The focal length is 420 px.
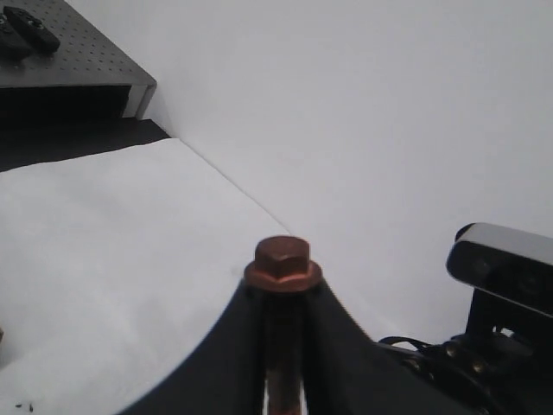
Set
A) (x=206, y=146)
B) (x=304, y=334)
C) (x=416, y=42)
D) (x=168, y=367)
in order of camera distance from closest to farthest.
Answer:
(x=304, y=334)
(x=168, y=367)
(x=416, y=42)
(x=206, y=146)

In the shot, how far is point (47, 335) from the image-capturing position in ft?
1.33

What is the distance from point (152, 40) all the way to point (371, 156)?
47.9 cm

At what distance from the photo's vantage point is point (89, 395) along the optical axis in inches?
15.18

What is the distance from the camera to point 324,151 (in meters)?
0.70

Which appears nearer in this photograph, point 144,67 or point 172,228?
point 172,228

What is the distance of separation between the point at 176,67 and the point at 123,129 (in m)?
0.16

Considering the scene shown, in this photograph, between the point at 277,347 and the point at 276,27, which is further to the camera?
the point at 276,27

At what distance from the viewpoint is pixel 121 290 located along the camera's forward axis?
49.0 centimetres

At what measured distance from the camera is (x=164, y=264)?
55.5 cm

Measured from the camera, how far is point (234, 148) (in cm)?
78.9

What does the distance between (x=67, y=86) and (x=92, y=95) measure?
5.7 cm

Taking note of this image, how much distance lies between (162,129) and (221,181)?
0.18 m

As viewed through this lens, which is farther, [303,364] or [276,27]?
[276,27]

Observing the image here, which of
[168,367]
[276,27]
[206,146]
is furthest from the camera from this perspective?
[206,146]

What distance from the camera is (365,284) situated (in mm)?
727

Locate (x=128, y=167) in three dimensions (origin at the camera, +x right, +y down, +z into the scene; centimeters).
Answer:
(-22.6, -4.0, 67.3)

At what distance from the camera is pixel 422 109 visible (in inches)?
24.18

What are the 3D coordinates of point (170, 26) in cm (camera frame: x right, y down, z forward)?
(-18.6, -30.8, 79.1)

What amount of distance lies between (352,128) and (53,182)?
1.441 feet

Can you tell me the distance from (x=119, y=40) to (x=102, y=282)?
0.57m

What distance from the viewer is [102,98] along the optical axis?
2.422 ft

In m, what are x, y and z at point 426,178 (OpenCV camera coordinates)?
(0.233, -0.021, 0.635)
